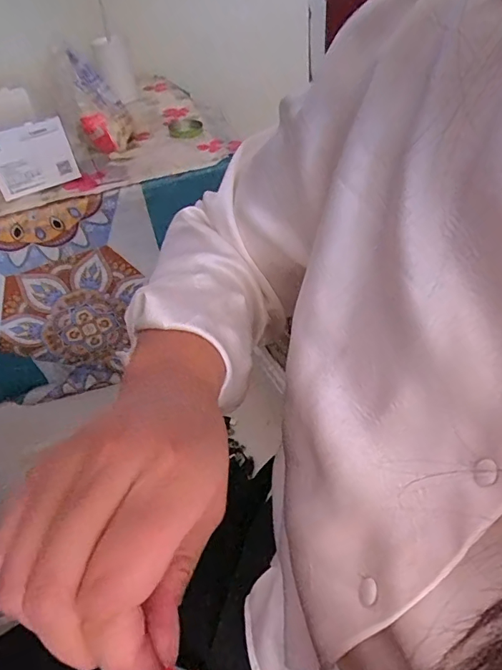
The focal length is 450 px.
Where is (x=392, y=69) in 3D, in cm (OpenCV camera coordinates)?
(6.7, -12.5, 21.2)

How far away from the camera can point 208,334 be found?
10.63 inches

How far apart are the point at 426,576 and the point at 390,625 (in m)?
0.03

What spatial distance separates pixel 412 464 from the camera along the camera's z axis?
200mm

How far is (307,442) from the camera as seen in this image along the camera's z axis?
0.799 ft

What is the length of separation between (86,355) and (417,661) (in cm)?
75.6

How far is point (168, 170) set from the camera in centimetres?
71.9

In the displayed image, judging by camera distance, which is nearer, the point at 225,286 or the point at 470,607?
the point at 470,607

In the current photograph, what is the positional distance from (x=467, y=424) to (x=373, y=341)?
5.9cm

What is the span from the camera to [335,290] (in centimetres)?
24.8

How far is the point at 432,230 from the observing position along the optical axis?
200 millimetres

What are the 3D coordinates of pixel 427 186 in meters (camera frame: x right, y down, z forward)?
(0.079, -0.066, 0.200)

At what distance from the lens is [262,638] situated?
0.29m

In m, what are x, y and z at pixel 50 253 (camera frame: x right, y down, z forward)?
(-0.310, -0.126, 0.698)

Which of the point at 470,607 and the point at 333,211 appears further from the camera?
the point at 333,211

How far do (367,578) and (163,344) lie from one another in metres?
0.16

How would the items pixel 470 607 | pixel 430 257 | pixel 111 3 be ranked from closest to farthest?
pixel 470 607 < pixel 430 257 < pixel 111 3

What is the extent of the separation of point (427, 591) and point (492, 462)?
56mm

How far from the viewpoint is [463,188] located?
0.634ft

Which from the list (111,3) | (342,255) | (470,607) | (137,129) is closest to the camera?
(470,607)

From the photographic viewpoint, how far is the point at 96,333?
810 millimetres

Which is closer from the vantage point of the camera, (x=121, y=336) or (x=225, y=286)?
(x=225, y=286)

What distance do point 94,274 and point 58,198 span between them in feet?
0.42
